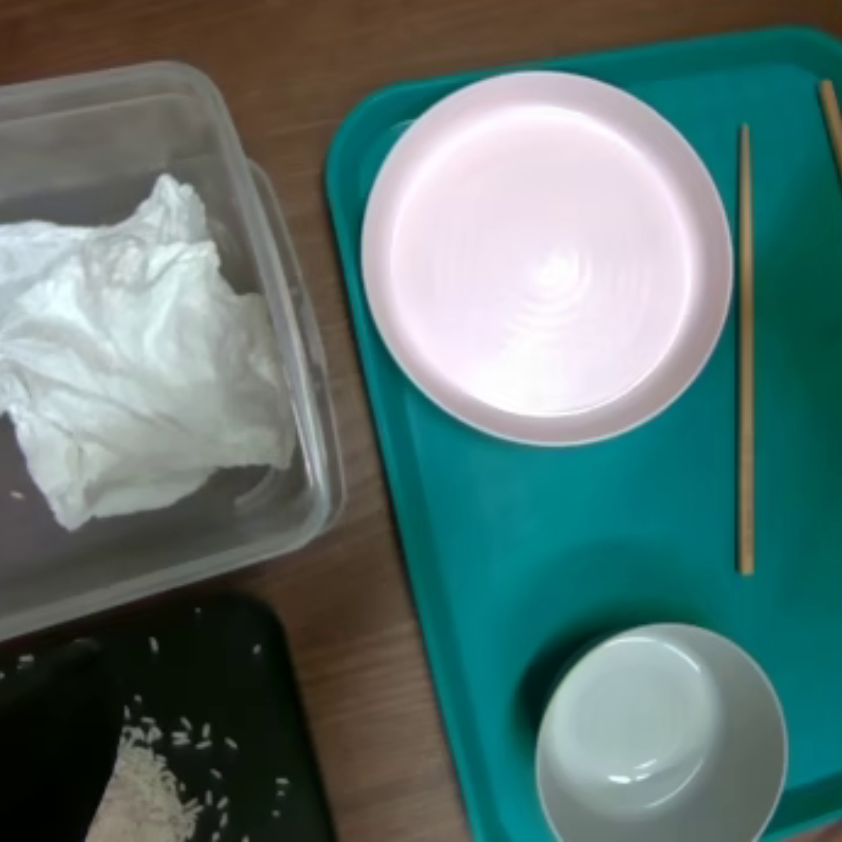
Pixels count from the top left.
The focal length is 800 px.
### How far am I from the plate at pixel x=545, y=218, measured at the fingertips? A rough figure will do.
I estimate 13 in.

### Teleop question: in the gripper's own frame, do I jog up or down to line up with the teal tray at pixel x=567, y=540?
Go down.

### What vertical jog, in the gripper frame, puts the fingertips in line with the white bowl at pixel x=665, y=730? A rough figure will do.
It's 10 in down.

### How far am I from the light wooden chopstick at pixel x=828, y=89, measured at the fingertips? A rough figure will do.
I estimate 18 in.

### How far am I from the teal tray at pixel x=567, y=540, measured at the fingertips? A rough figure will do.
I estimate 12 in.

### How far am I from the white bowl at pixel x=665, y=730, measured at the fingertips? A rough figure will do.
I estimate 14 in.

